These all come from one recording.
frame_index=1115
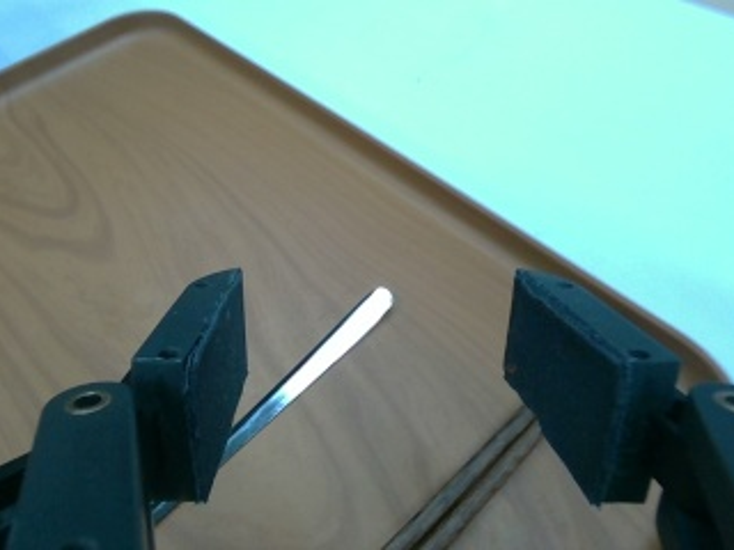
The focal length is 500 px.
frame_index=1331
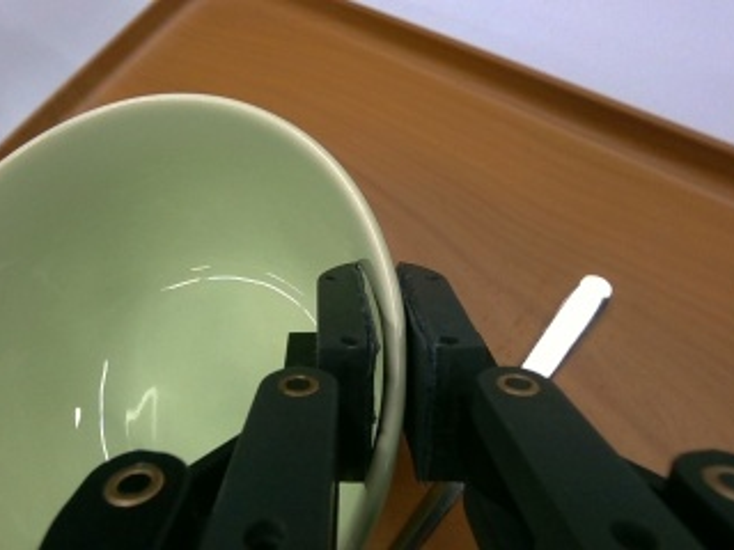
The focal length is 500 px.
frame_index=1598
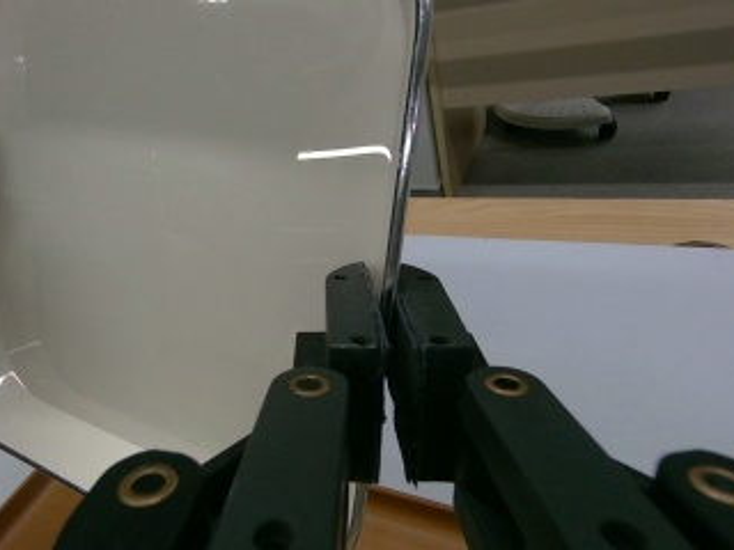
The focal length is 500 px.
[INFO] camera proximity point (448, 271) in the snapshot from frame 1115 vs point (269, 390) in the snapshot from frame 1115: Point (269, 390) in the snapshot from frame 1115.
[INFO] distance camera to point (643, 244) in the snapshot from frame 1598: 39.0 cm.
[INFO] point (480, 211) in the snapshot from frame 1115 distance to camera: 21.0 cm.
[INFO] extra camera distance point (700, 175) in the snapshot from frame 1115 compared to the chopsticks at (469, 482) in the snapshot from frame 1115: 7.9 cm.
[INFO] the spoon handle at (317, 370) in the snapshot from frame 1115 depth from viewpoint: 18.0 cm.
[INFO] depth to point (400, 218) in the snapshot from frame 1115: 22.0 cm.
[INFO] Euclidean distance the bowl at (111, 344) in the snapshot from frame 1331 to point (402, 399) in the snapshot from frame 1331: 13.0 cm.
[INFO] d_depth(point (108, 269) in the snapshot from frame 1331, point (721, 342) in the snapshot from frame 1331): 2.4 cm.
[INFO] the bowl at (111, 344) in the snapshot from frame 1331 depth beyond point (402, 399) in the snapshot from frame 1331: 8.7 cm.
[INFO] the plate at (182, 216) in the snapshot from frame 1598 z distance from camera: 16.1 cm.
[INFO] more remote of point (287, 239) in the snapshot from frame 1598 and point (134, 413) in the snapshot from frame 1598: Point (134, 413) in the snapshot from frame 1598.
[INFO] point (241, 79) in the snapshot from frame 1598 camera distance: 14.4 cm.
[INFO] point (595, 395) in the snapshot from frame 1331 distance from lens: 14.4 cm.
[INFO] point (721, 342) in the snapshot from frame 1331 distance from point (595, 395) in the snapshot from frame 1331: 3.7 cm.
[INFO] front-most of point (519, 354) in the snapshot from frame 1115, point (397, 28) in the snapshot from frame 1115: Point (519, 354) in the snapshot from frame 1115.
